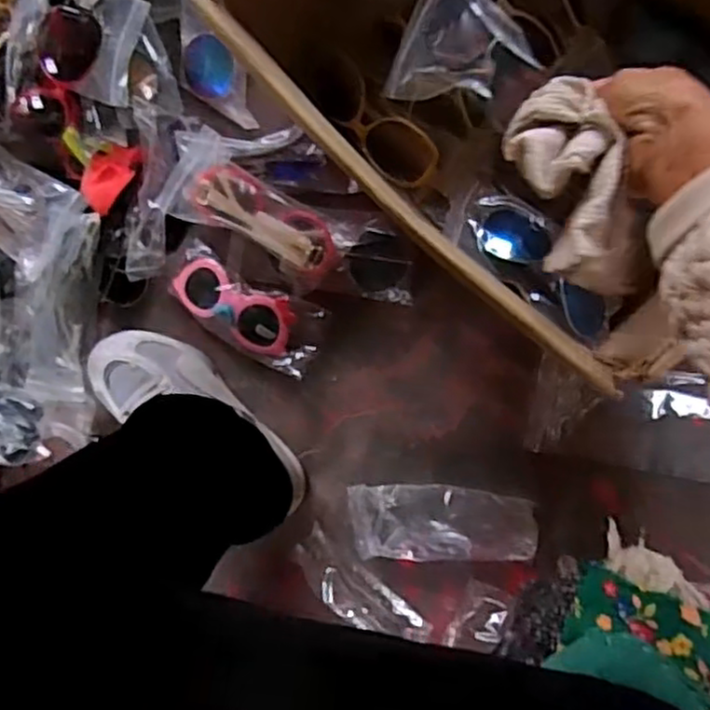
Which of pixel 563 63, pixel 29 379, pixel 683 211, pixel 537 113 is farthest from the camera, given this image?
pixel 29 379

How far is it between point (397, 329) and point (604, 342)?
0.639ft

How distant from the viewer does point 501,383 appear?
661 millimetres

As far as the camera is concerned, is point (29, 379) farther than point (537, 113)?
Yes

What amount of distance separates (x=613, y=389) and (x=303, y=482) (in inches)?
14.17

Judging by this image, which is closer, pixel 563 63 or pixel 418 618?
pixel 563 63

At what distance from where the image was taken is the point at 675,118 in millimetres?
357

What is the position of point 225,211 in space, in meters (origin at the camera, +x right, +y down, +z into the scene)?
(-0.119, -0.133, 0.640)

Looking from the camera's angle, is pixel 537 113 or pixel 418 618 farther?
pixel 418 618

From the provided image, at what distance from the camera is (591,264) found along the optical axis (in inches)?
15.40

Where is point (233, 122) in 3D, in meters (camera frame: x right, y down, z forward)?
(-0.120, -0.231, 0.683)

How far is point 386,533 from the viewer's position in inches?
26.34

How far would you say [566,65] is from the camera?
1.848ft

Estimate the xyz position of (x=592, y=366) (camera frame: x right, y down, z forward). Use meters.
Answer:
(0.141, 0.007, 0.411)

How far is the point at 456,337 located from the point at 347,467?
0.547 ft

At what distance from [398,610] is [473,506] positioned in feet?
0.417

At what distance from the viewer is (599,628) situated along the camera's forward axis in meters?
0.435

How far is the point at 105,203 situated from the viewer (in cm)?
67.4

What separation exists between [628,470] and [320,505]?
0.294m

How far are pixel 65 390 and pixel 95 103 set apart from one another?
0.278m

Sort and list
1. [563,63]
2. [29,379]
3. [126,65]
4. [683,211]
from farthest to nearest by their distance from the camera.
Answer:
[29,379], [126,65], [563,63], [683,211]

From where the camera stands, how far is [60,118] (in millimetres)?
697

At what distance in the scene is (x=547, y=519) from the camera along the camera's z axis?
651 millimetres
